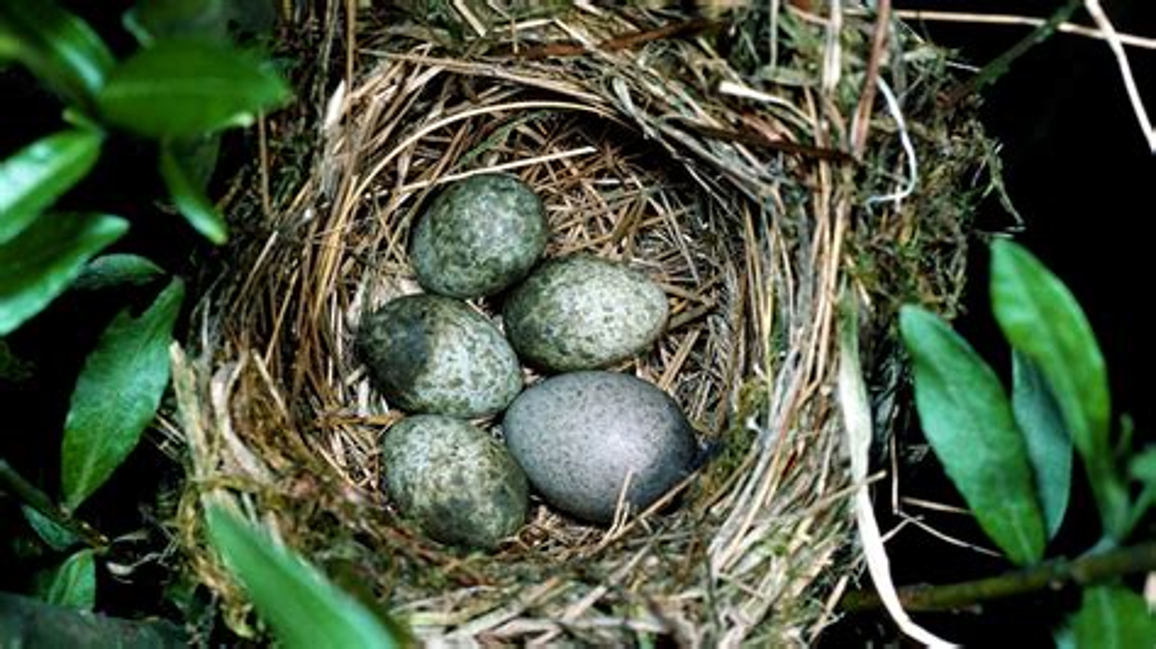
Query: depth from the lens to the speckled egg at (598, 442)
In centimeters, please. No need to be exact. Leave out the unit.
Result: 30
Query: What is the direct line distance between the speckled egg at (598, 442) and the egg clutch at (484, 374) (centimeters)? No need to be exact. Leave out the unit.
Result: 2
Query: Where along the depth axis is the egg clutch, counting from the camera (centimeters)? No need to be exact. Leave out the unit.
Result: 31
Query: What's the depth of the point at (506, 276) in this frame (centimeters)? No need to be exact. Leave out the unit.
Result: 32
